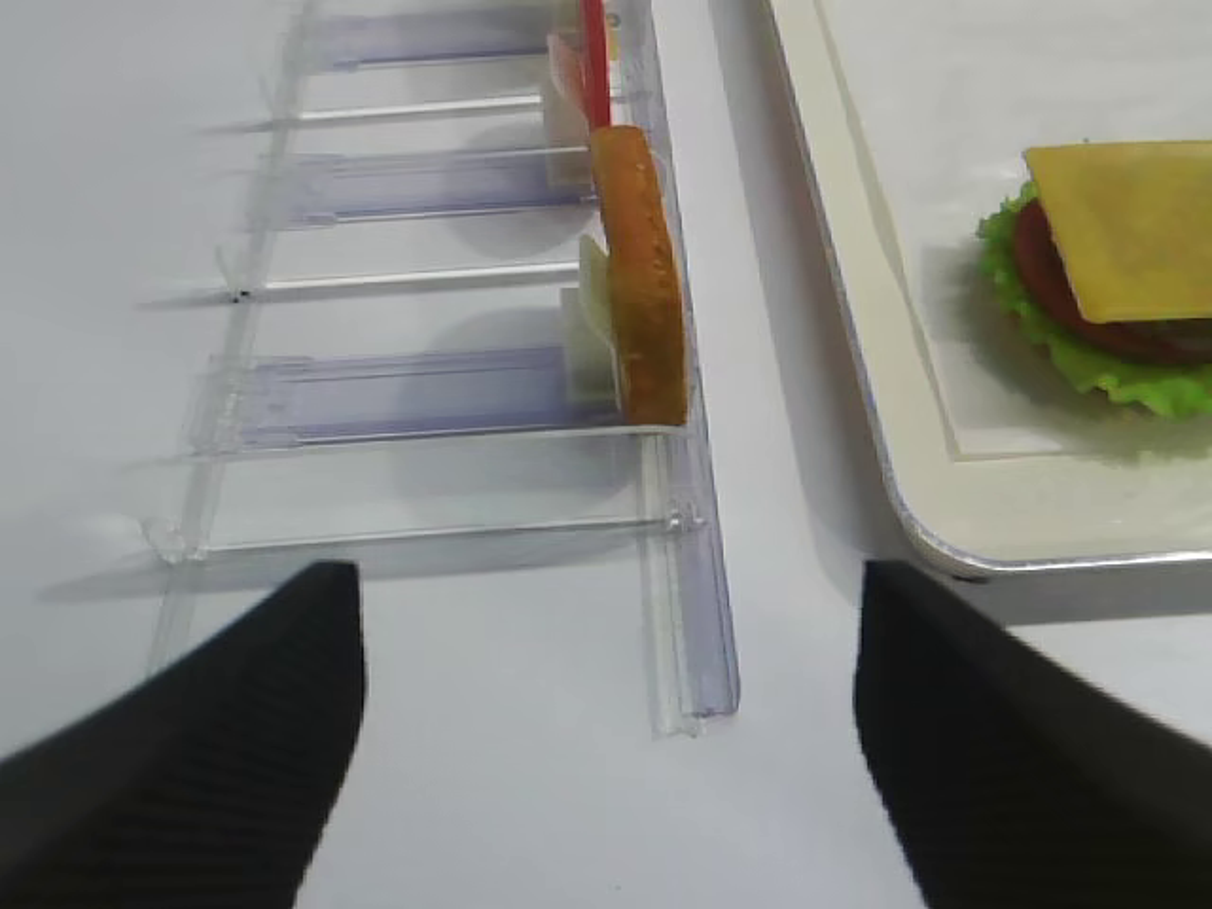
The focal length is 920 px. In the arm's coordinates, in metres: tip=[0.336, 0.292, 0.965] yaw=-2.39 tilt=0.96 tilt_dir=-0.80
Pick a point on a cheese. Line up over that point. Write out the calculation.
Cheese: pixel (1129, 252)
Going straight down, the gripper lands at: (624, 842)
Gap right in the picture ~ 0.168 m
Gap up in the picture ~ 0.167 m
Picture right, in the arm's axes = (cos(yaw), sin(yaw)) = (cos(-2.39), sin(-2.39)) = (-0.731, -0.683)
Picture up, in the arm's axes = (-sin(yaw), cos(yaw)) = (0.683, -0.731)
Move = gap right * picture right + gap up * picture up = 0.168 * (-0.731, -0.683) + 0.167 * (0.683, -0.731) = (-0.009, -0.237) m
Goal = tip + move = (0.336, 0.292) + (-0.009, -0.237) = (0.327, 0.055) m
Distance to move = sqrt((-0.009)**2 + (-0.237)**2) = 0.237 m
Lined up to begin with (within 0.02 m)? 0.237 >= 0.02, so no
